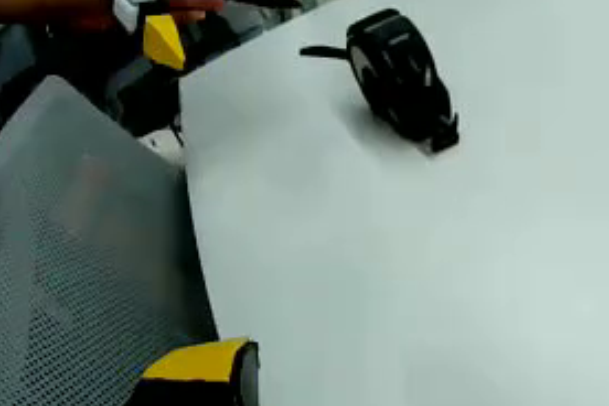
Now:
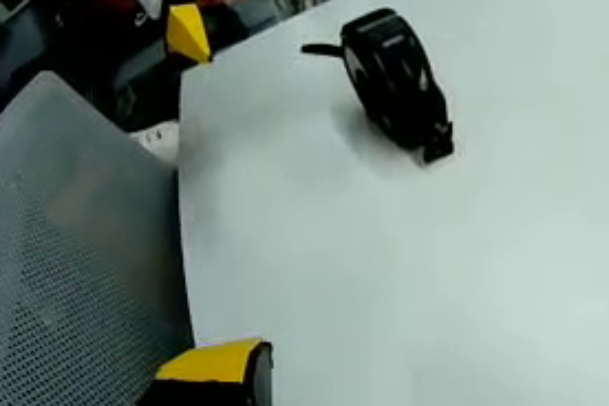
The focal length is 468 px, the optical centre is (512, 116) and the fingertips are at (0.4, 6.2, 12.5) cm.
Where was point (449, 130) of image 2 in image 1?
[454, 122]
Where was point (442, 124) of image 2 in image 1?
[447, 117]
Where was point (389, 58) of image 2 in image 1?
[396, 55]
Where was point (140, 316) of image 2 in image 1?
[156, 313]
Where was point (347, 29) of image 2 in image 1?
[354, 29]
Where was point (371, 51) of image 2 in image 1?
[379, 49]
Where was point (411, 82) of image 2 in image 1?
[417, 78]
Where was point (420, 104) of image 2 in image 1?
[425, 99]
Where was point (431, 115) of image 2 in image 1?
[436, 109]
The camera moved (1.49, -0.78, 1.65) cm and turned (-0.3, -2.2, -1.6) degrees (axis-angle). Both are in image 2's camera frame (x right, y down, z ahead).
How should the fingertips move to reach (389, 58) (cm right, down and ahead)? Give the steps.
Match in image 1: (396, 55)
Lens distortion: small
Without the rotation = (396, 55) rotated by (0.3, 2.2, 1.6) degrees = (417, 50)
Shift in x = 417 - 389 = 28 px
Pixels from centre = 417 - 512 = -95 px
Depth = (focal length · move right - pixels from centre · move ahead) / shift = (468 · 1.49 - (-95) · 1.65) / 28 = (697.32 - (-156.75)) / 28 = 854.07 / 28 = 30.5 cm
Right of the camera ≈ -8.2 cm
Down from the camera ≈ -3.9 cm
Offset = (right, down, depth) - fingertips = (-8.2, -3.9, 30.5) - (0.4, 6.2, 12.5) = (-8.6, -10.1, 18.0) cm
Between the fingers? no
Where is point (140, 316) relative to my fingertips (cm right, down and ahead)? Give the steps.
Match in image 1: (156, 313)
Lens distortion: too large to triangulate
Estimated depth ≈ 20.8 cm
Right of the camera ≈ -23.8 cm
Down from the camera ≈ 12.8 cm
Offset = (right, down, depth) - fingertips = (-23.8, 12.8, 20.8) - (0.4, 6.2, 12.5) = (-24.2, 6.6, 8.3) cm
Between the fingers? no
